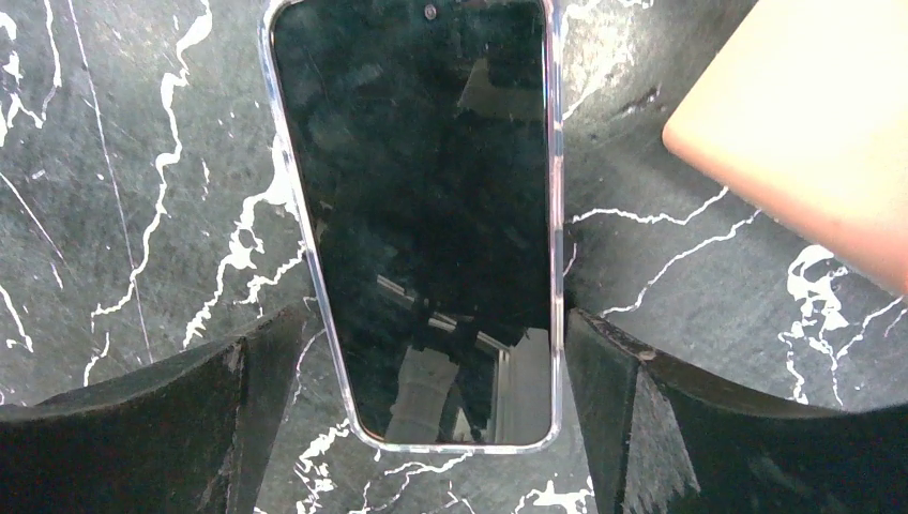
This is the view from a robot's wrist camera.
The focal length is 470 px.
[INFO] remaining stroke from the fingertips to the phone seen at (x=414, y=90): 31 millimetres.
[INFO] hand lateral shift for the phone seen at (x=414, y=90): Left by 2 millimetres.
